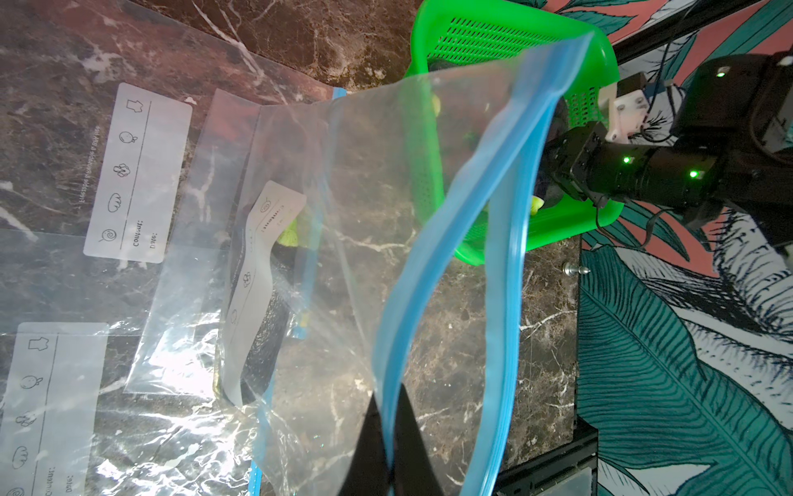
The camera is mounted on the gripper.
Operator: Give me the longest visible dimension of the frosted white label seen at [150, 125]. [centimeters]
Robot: 13.9
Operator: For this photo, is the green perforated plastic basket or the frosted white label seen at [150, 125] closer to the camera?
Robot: frosted white label
